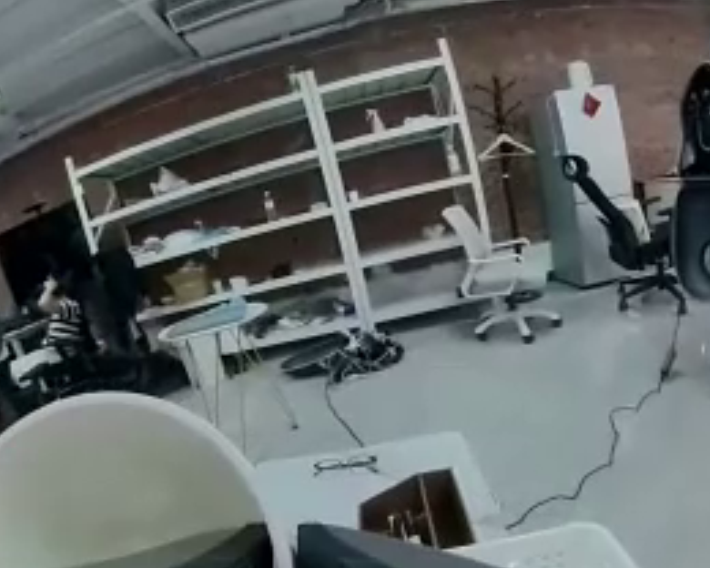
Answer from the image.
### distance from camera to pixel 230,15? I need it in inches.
Approx. 104.1 in

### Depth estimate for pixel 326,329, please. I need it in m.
Approx. 3.179 m

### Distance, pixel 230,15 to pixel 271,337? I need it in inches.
Approx. 96.2 in

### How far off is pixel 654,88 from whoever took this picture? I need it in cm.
Approx. 337.3 cm

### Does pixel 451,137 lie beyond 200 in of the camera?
No

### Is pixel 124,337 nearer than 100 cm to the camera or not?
No

